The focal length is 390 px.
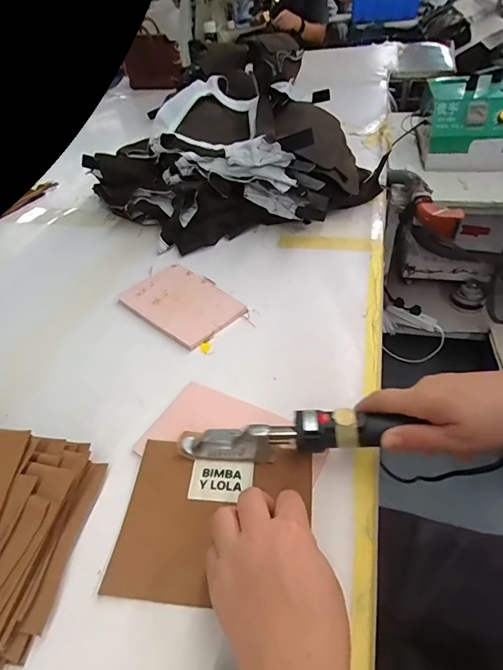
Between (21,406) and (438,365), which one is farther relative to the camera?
(438,365)

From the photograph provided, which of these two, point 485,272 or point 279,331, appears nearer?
point 279,331

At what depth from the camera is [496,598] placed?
0.371 metres

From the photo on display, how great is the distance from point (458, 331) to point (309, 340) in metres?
1.014

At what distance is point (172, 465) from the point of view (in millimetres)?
387

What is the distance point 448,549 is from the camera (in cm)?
47.6

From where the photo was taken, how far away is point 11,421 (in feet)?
1.465

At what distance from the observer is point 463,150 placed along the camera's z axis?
3.653 ft

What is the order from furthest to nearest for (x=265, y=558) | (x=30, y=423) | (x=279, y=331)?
(x=279, y=331), (x=30, y=423), (x=265, y=558)

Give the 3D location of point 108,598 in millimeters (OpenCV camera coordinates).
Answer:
(-115, 212, 314)

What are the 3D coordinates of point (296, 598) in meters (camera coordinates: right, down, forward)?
(0.027, 0.158, 0.233)

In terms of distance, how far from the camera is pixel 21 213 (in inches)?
35.28

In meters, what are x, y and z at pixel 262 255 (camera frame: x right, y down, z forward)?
(0.018, -0.134, 0.659)

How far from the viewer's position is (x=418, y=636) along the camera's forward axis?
39.6cm

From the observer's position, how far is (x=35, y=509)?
0.306m

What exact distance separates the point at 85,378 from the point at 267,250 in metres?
0.358

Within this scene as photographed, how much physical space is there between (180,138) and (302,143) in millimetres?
216

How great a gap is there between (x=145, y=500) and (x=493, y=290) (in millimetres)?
1460

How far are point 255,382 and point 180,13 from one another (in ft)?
7.573

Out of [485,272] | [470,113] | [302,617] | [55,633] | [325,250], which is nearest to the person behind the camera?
[302,617]

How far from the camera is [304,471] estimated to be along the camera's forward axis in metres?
0.367

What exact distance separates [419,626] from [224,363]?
346mm

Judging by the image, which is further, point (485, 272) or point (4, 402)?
point (485, 272)
